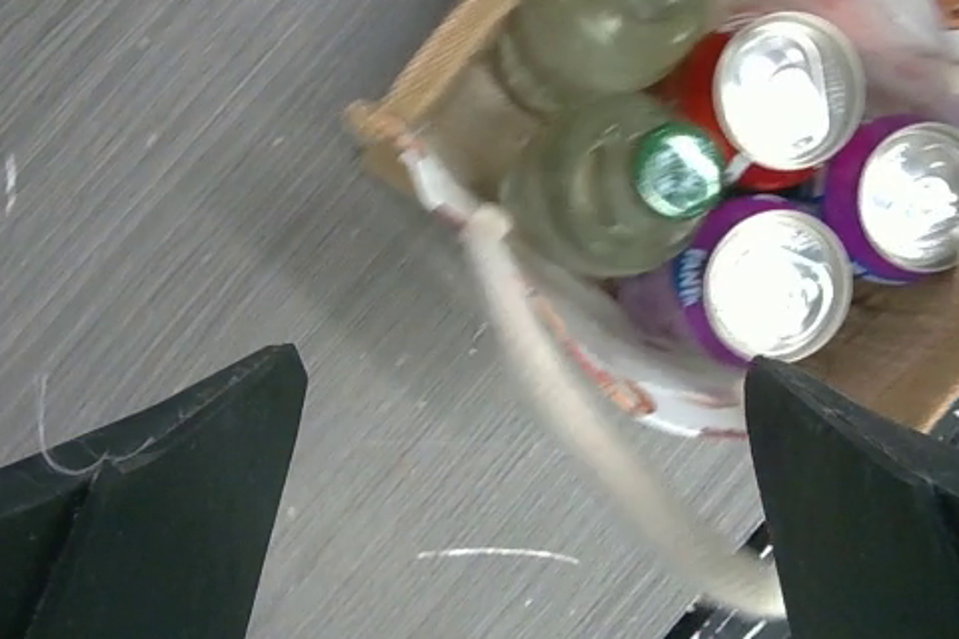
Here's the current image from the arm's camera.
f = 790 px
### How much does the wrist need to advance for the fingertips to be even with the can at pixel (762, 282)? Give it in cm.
9.1 centimeters.

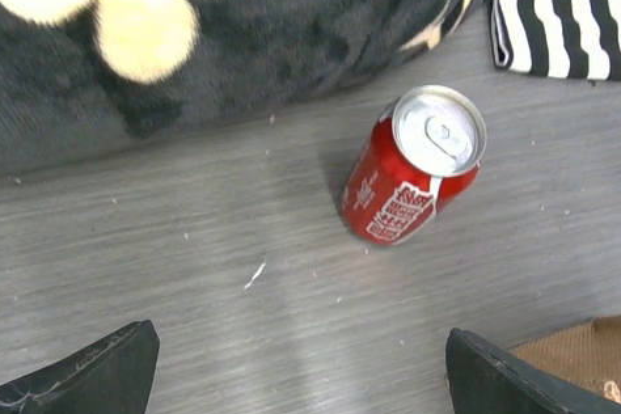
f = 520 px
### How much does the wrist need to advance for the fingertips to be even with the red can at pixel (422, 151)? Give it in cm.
14.4 centimeters.

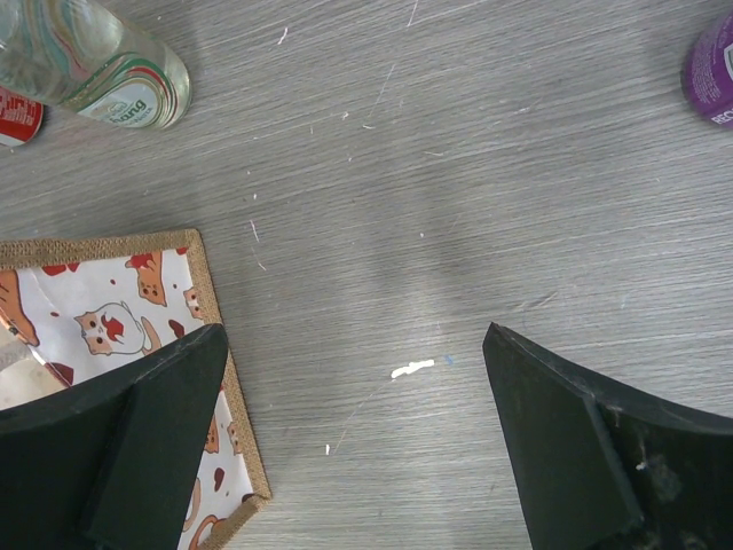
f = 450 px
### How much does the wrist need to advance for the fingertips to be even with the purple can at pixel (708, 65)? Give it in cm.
14.3 centimeters.

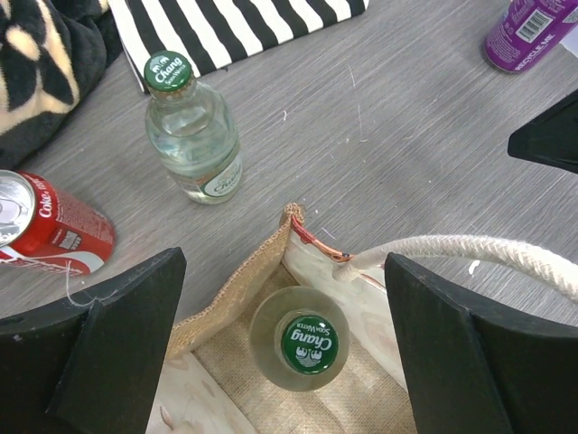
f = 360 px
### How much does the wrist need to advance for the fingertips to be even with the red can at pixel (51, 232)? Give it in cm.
6.2 centimeters.

